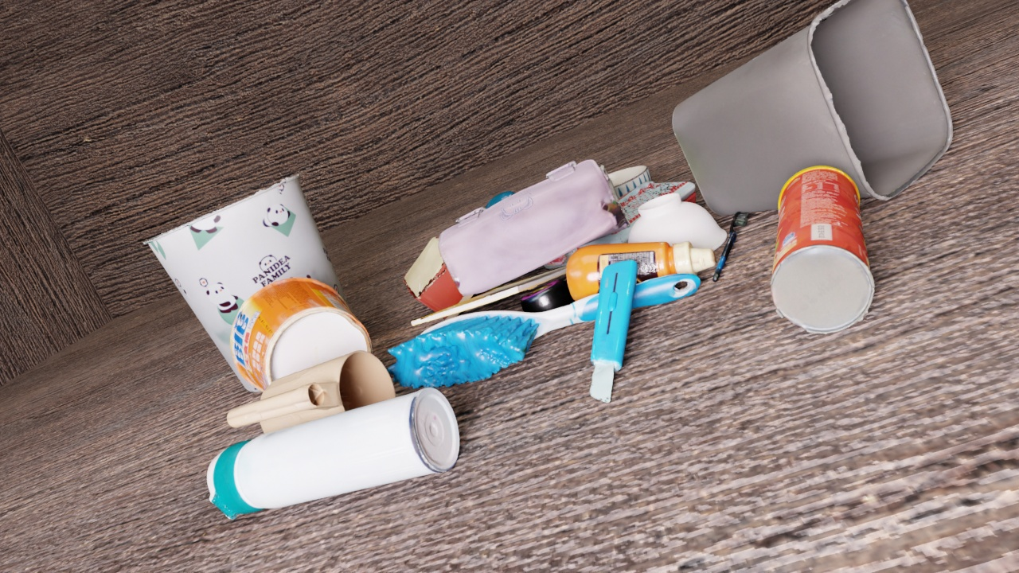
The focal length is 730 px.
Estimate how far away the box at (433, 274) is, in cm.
101.4
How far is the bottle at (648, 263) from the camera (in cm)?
75.2
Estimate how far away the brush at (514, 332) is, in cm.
72.8
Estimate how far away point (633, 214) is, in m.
0.930
